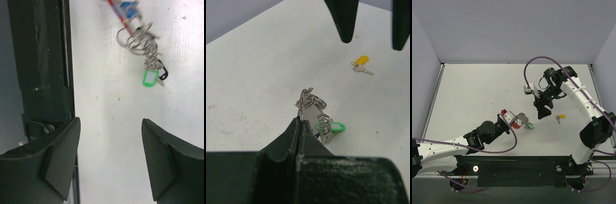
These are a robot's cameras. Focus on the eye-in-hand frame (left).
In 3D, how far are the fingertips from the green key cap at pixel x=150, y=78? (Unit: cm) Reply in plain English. The Euclidean distance from the gripper fingertips to the green key cap at pixel x=150, y=78 is 19.5cm.
